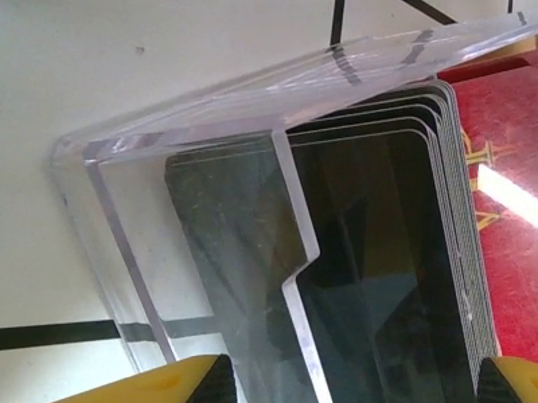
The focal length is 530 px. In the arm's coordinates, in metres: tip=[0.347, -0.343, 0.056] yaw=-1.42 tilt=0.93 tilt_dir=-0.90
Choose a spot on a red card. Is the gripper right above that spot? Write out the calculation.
Red card: pixel (505, 106)
Spot straight below the gripper: (208, 327)
Error right in the image ~ 0.039 m
Error up in the image ~ 0.050 m
Image right, in the arm's axes = (cos(yaw), sin(yaw)) = (cos(-1.42), sin(-1.42)) = (0.150, -0.989)
Image up, in the arm's axes = (-sin(yaw), cos(yaw)) = (0.989, 0.150)
Move = error right * image right + error up * image up = 0.039 * (0.150, -0.989) + 0.050 * (0.989, 0.150) = (0.055, -0.031) m
Target = tip + move = (0.347, -0.343) + (0.055, -0.031) = (0.402, -0.374) m
Distance to move = sqrt(0.055**2 + (-0.031)**2) = 0.063 m
Lined up (within 0.02 m)? 0.063 >= 0.02, so no
